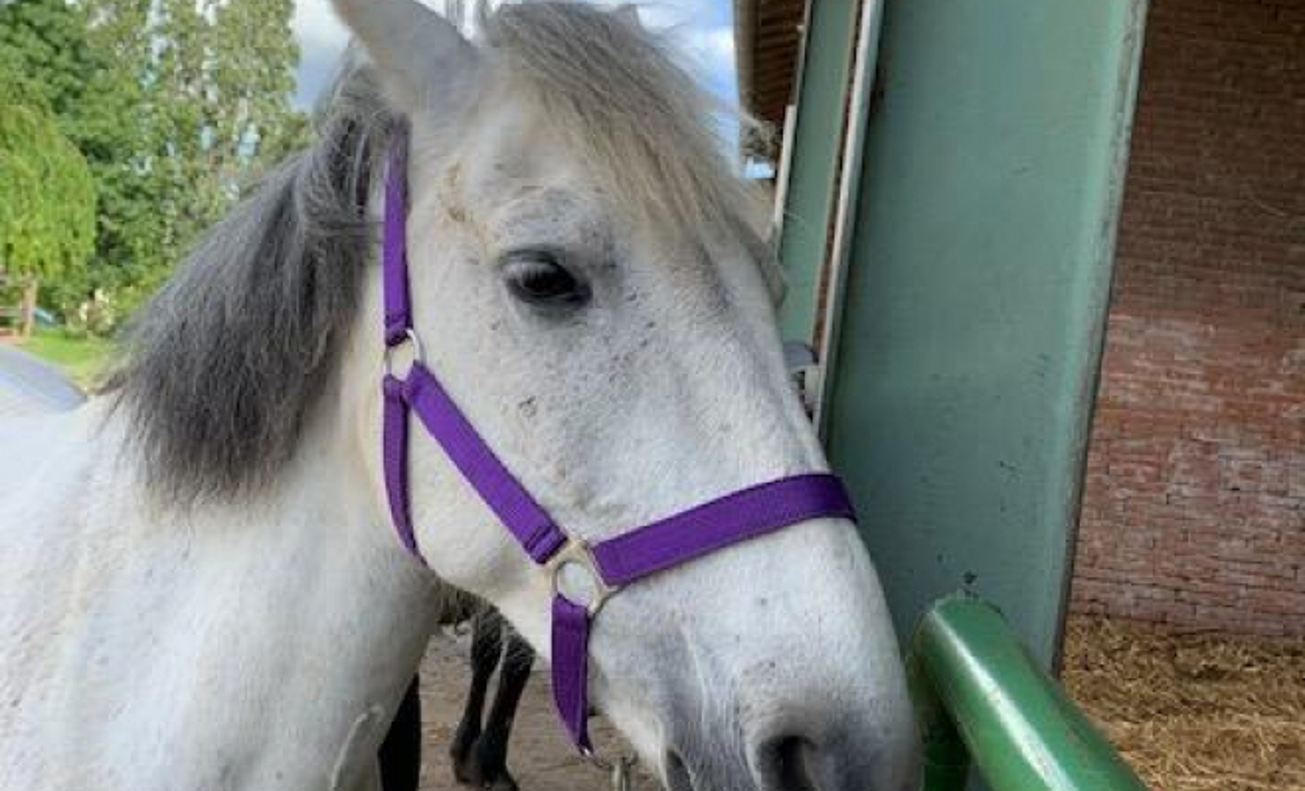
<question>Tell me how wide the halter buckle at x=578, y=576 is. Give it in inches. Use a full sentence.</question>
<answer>The halter buckle at x=578, y=576 is approximately 2.0in in width.</answer>
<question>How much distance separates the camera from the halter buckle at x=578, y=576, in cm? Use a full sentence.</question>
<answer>The z-distance from the camera to the halter buckle at x=578, y=576 is 125.1cm.</answer>
